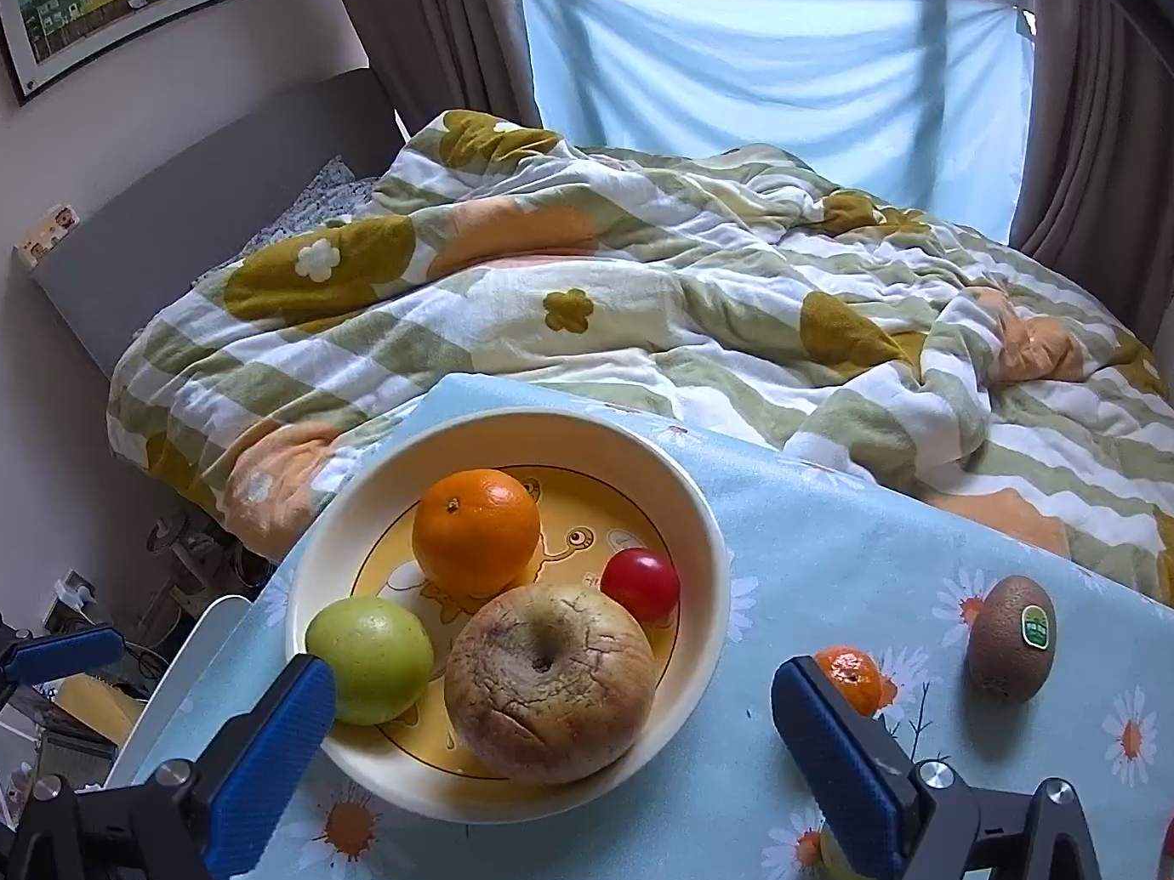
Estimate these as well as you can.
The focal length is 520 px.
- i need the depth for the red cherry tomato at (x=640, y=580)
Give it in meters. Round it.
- 0.21 meters.
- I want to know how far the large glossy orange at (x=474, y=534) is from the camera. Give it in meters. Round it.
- 0.22 meters.
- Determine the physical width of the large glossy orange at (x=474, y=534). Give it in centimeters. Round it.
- 6 centimeters.
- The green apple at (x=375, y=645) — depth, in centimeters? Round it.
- 19 centimeters.
